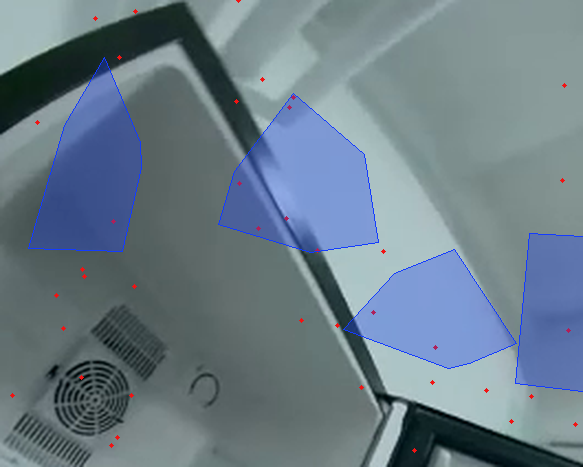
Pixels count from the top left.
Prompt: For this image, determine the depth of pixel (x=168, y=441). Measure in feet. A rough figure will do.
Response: 1

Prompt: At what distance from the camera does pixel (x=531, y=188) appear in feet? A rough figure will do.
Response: 5

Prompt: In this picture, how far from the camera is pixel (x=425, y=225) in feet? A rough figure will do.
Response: 5

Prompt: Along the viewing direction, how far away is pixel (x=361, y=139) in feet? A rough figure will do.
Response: 4

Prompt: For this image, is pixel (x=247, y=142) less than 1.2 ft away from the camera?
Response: Yep.

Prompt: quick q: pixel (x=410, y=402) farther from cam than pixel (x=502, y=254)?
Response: Nope.

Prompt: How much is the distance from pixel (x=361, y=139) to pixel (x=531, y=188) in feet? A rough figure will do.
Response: 3

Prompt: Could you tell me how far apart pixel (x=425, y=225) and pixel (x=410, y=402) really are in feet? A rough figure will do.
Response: 4

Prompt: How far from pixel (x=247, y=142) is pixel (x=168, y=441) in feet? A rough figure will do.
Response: 1

